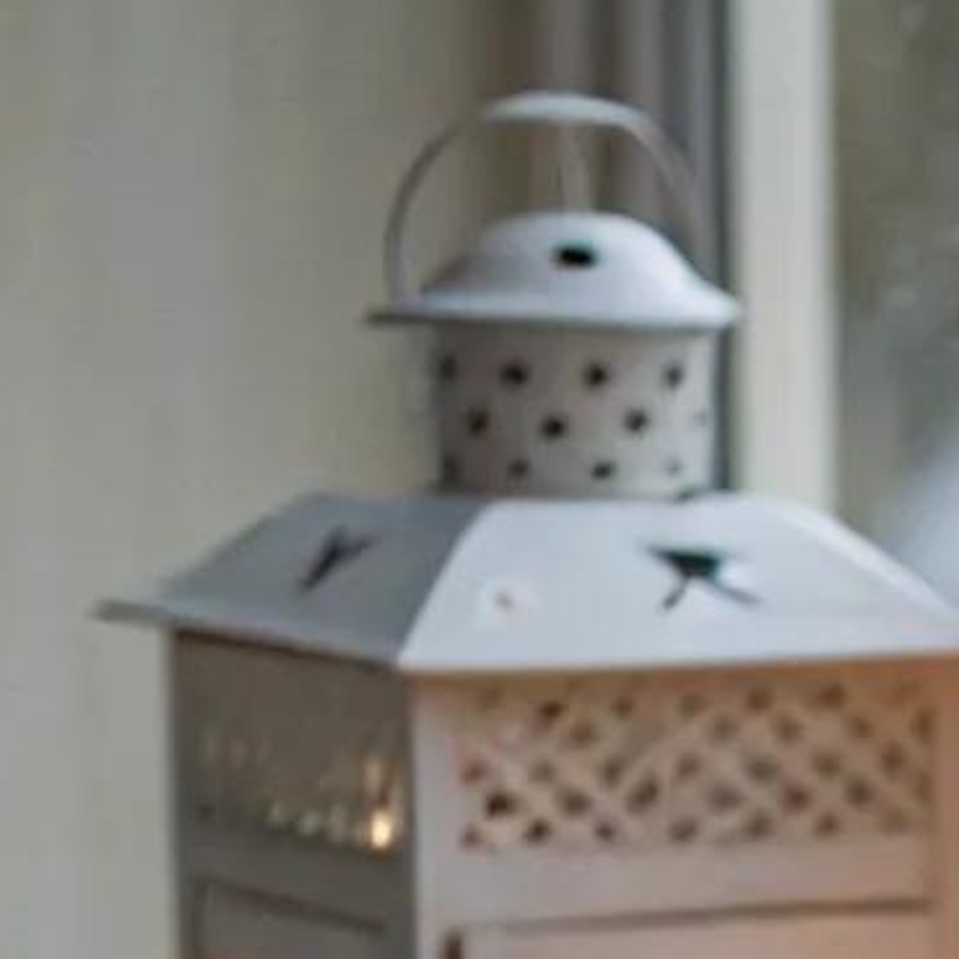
<question>Planning a pinch grasp: is the lantern roof vent cap near (562, 240) narrower than the 2 cm finger gap?</question>
<answer>nope</answer>
<question>From the camera, how far is the lantern roof vent cap near (562, 240)? Reply in plain English.</question>
<answer>The lantern roof vent cap near (562, 240) sits about 122 cm away.</answer>
